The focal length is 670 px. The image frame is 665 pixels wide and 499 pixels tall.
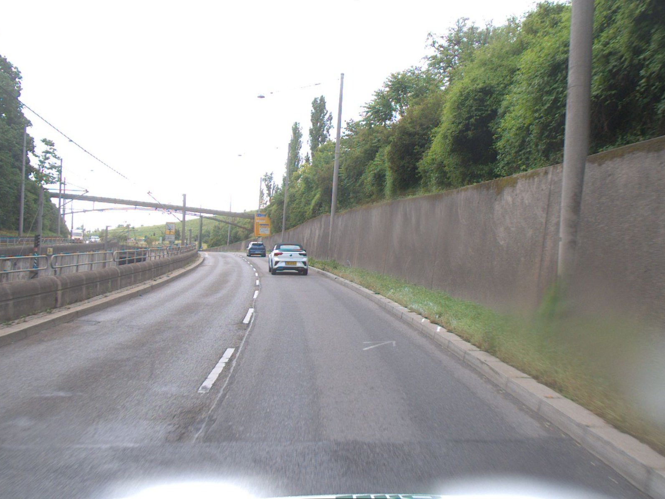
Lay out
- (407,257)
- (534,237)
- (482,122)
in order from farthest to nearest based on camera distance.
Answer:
(407,257), (482,122), (534,237)

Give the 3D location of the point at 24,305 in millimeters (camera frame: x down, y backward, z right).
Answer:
(921, -11806, -5336)

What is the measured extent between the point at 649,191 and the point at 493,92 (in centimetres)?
1038

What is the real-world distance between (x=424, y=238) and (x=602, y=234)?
11.4 metres

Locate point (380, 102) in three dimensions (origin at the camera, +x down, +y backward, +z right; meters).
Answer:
(-7.36, -35.11, 2.49)

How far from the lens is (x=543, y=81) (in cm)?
1284

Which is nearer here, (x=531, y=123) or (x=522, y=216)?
(x=522, y=216)

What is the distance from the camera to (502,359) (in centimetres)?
831

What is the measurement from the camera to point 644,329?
24.2 ft

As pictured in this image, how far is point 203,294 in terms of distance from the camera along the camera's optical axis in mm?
19489

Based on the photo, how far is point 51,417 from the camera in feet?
19.5

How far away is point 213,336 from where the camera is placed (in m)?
11.1

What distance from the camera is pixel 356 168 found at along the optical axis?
4116 centimetres

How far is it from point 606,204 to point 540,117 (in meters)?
5.62

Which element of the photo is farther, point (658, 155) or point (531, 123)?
point (531, 123)

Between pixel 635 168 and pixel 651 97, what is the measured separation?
307 cm

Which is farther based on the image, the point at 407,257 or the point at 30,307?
the point at 407,257

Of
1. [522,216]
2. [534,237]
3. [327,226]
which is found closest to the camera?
[534,237]

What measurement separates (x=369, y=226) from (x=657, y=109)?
20.8 m

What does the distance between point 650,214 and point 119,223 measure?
66.2 meters

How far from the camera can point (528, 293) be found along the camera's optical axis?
1114 centimetres

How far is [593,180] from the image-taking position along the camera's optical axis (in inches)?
362

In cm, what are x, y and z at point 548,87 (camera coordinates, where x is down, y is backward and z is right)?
(-293, -1263, 412)
